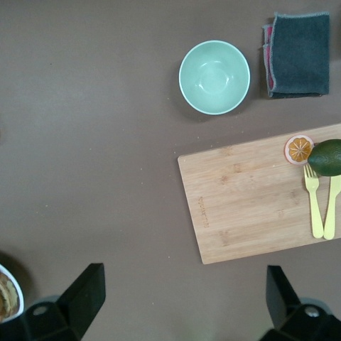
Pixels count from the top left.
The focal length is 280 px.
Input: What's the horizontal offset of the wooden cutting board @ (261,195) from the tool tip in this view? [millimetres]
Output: 126 mm right
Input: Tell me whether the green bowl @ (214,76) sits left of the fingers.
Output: no
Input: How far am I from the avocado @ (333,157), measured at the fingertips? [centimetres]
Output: approx. 39.8 cm
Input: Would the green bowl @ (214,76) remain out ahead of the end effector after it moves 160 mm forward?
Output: yes
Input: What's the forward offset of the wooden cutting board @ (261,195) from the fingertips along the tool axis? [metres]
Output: approx. 0.386 m
